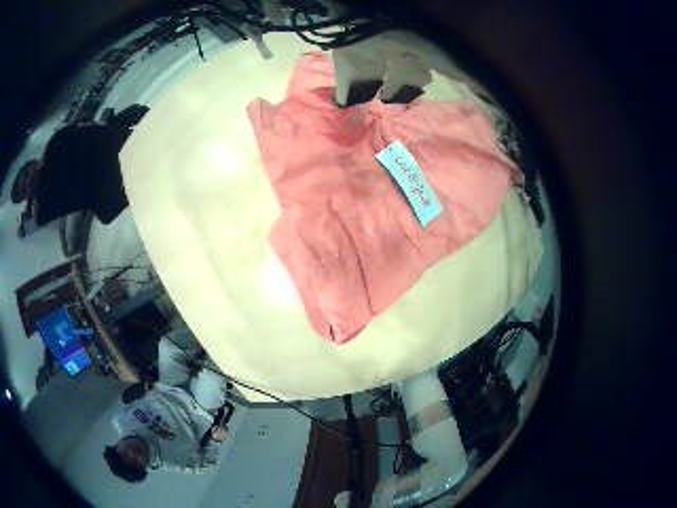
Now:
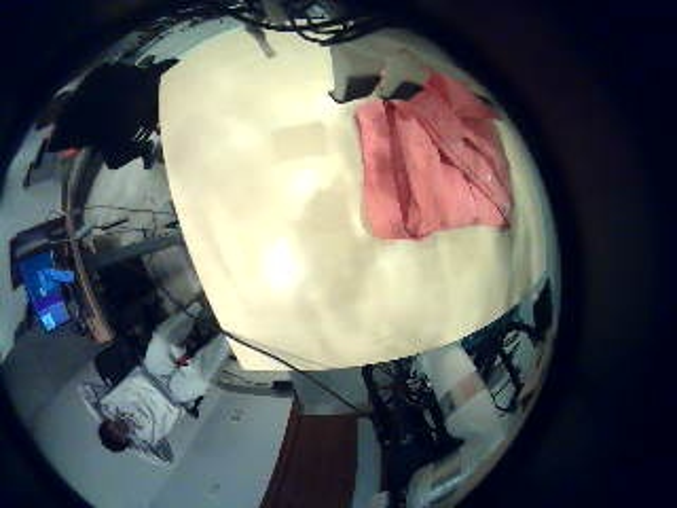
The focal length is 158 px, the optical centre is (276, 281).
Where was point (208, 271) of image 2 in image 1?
[207, 342]
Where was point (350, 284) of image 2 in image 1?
[308, 350]
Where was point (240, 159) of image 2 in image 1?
[205, 267]
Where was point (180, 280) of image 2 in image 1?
hidden
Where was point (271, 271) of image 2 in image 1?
[250, 344]
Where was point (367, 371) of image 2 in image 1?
[347, 397]
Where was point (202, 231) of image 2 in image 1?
[195, 317]
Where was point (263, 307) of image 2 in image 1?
[251, 365]
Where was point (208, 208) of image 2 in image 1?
[194, 302]
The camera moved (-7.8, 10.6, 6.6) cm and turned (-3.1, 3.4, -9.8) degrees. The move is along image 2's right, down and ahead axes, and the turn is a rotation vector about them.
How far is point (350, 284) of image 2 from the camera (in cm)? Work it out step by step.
In image 1: (308, 350)
Lens distortion: small
With the camera's turn undone = (308, 350) rotated by (3.1, -3.4, 9.8) degrees = (287, 343)
Disparity in x = 287 − 350 = -63 px
Pixels from centre = 287 − 276 = 11 px
Depth = (focal length × move right − pixels from centre × move ahead) ÷ disparity = (158 × (-7.8) − 11 × 6.6) ÷ (-63) = (-1232.4 − 72.6) ÷ (-63) = -1305 ÷ (-63) = 20.7 cm
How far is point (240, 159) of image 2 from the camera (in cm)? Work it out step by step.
In image 1: (205, 267)
Lens distortion: too large to triangulate
Depth ≈ 17.7 cm
